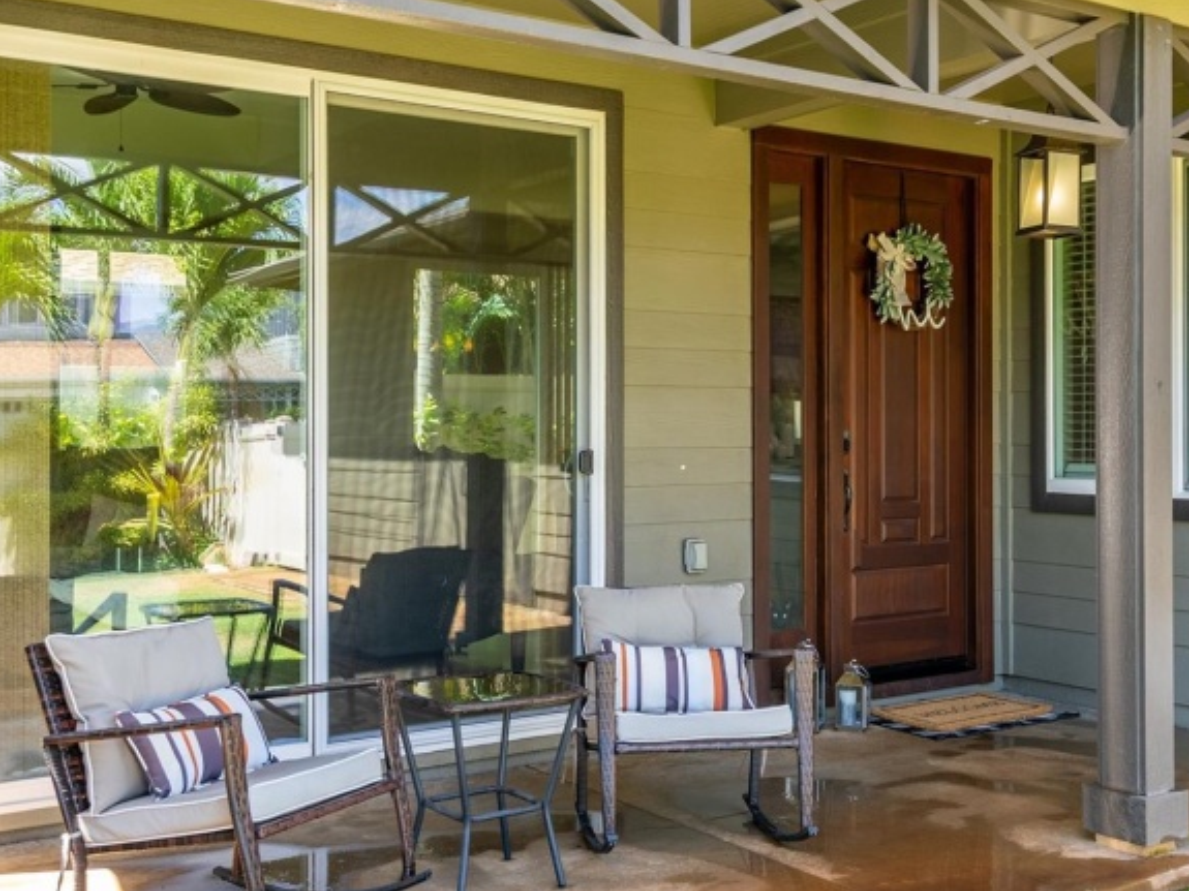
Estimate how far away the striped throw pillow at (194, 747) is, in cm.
341.2
